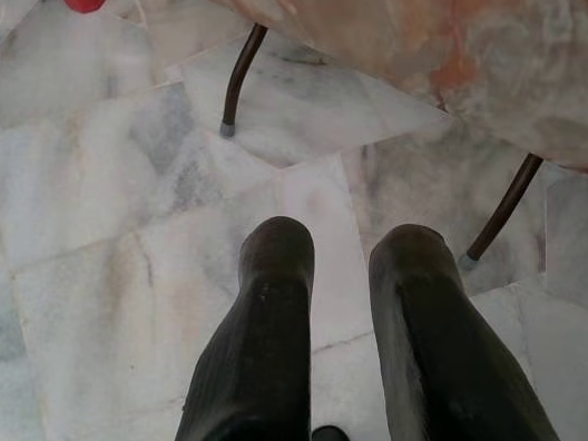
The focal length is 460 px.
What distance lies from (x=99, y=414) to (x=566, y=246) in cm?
76.6

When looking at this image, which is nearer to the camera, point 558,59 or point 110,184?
point 558,59

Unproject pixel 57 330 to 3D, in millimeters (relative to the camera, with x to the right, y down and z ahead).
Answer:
(-365, 169, 694)

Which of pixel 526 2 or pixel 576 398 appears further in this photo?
pixel 576 398

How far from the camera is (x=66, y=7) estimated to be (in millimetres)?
926

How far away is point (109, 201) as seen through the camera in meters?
0.764

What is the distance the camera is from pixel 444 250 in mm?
91

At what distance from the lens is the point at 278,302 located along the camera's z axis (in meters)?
0.071

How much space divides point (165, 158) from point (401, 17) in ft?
1.566

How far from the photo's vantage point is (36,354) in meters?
0.684

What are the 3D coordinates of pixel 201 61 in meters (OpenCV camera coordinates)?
(-0.177, -0.305, 0.867)

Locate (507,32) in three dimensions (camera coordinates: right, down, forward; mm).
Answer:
(202, -178, 416)

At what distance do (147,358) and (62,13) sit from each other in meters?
0.716

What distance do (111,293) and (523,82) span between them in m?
0.633

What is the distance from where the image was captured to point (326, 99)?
2.716 feet

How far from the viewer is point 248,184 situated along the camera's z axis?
763 millimetres

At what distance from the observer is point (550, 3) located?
376 millimetres

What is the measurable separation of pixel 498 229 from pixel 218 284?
16.71 inches

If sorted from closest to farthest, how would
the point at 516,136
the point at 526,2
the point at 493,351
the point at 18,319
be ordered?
the point at 493,351, the point at 526,2, the point at 516,136, the point at 18,319

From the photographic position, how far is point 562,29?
1.268 ft

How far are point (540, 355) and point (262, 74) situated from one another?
678mm

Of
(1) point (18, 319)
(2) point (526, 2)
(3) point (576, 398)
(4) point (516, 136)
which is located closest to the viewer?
(2) point (526, 2)
